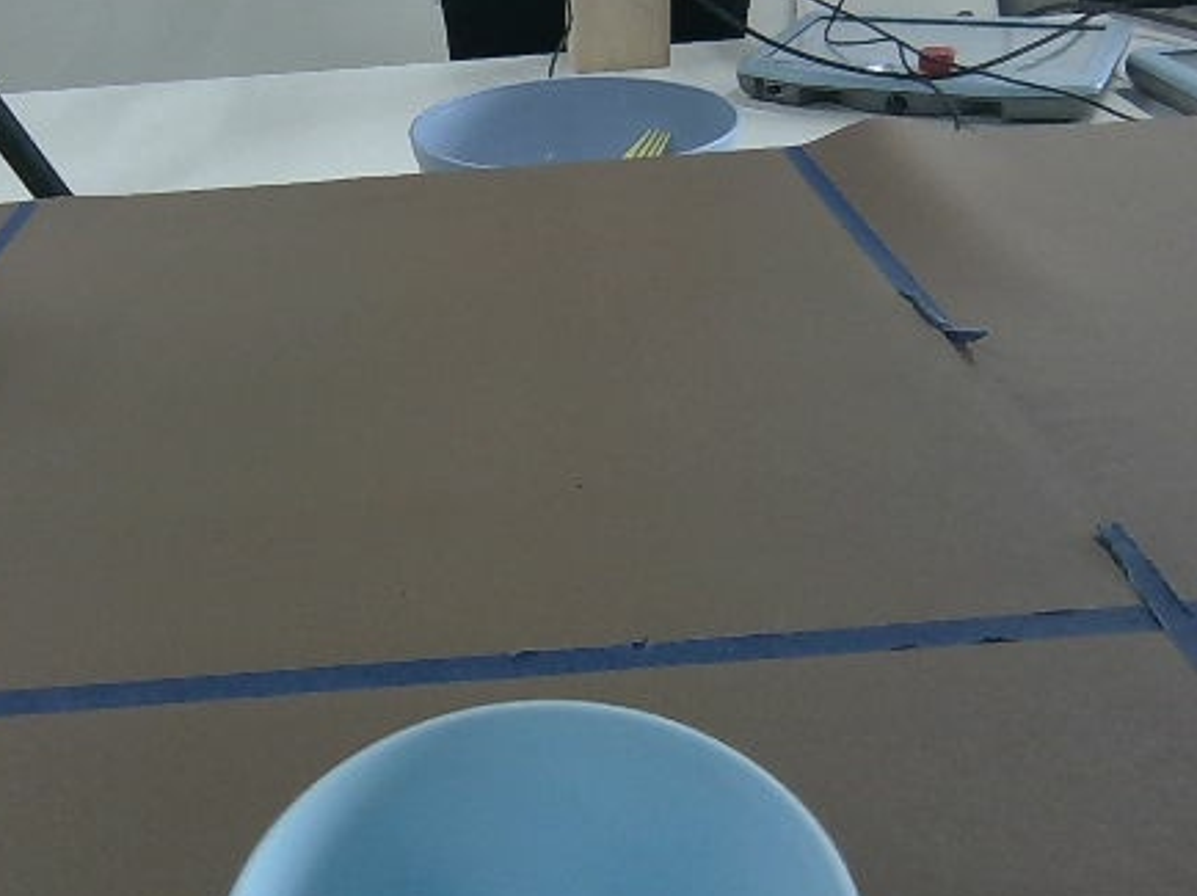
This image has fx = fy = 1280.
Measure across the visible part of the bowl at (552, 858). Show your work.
True span ≈ 8.5 cm
Edge pixels: (235, 883), (850, 883)
Apparent span = 850 − 235 = 615 px
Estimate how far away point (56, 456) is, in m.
0.434
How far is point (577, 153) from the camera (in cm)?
83.1
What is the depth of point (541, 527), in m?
0.378
